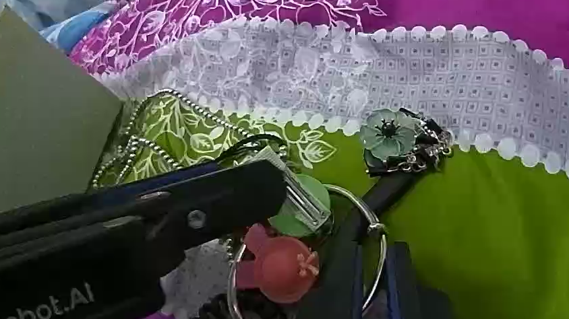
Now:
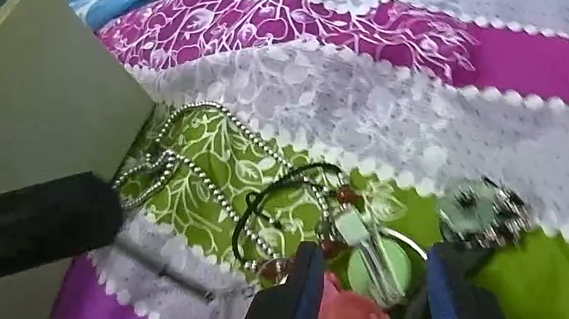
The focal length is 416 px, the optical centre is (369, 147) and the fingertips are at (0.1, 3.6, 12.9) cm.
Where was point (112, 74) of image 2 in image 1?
[80, 82]
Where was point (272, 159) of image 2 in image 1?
[220, 127]
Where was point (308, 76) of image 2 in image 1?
[241, 49]
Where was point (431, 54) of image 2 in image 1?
[343, 9]
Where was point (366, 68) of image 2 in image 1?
[289, 33]
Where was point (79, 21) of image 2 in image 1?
[50, 45]
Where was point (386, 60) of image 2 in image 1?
[305, 22]
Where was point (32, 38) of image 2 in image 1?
[6, 63]
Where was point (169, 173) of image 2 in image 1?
[134, 156]
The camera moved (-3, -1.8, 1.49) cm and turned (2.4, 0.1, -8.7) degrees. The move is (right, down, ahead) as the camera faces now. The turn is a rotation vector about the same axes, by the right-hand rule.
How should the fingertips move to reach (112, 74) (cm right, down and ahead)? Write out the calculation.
In image 1: (80, 82)
Lens distortion: too large to triangulate
Depth ≈ 19.7 cm
Right of the camera ≈ -14.3 cm
Down from the camera ≈ -4.1 cm
Offset = (right, down, depth) - fingertips = (-14.3, -4.1, 19.7) - (0.1, 3.6, 12.9) = (-14.4, -7.7, 6.8) cm
Is that point where the fingertips would close? no
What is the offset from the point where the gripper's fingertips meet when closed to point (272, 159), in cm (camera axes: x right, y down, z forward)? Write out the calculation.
In image 1: (220, 127)
Lens distortion: too large to triangulate
Depth ≈ 19.0 cm
Right of the camera = (x - centre x) × depth / focal length = (272 - 369) × 19.0 / 416 = -4.4 cm
Down from the camera = (y - centre y) × depth / focal length = (159 - 147) × 19.0 / 416 = 0.5 cm
Offset = (right, down, depth) - fingertips = (-4.4, 0.5, 19.0) - (0.1, 3.6, 12.9) = (-4.5, -3.1, 6.1) cm
Is that point where the fingertips would close? no
